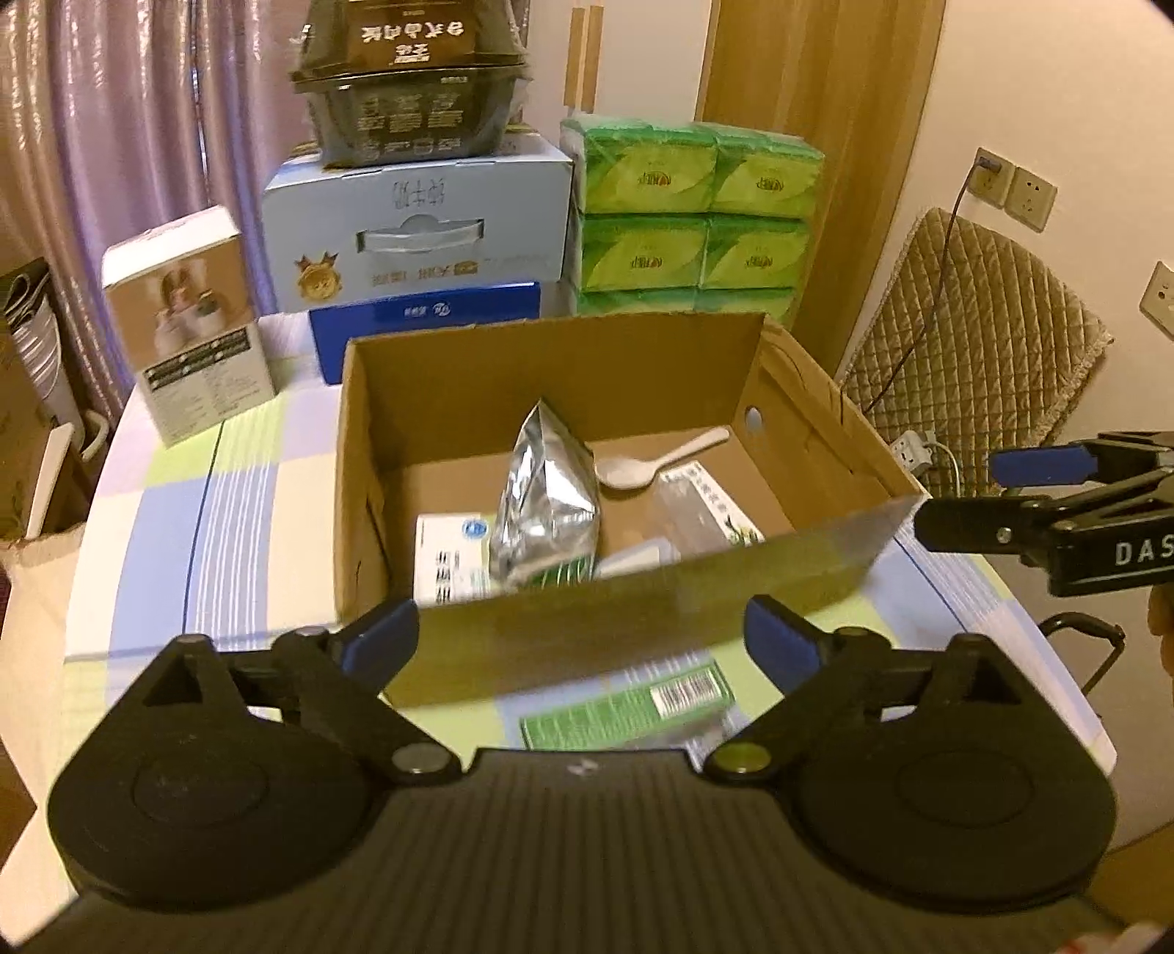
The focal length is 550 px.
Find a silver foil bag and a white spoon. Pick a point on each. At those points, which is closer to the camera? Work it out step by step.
Silver foil bag: pixel (544, 538), depth: about 34.3 cm
White spoon: pixel (617, 472), depth: about 45.0 cm
Compare the depths: 34.3 < 45.0
Closer to the camera: silver foil bag
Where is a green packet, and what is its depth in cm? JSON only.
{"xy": [748, 253], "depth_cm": 53.2}
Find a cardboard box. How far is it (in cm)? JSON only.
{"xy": [348, 236], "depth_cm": 41.3}
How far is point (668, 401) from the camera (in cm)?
47.4
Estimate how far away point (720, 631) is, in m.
0.33
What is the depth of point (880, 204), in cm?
84.3
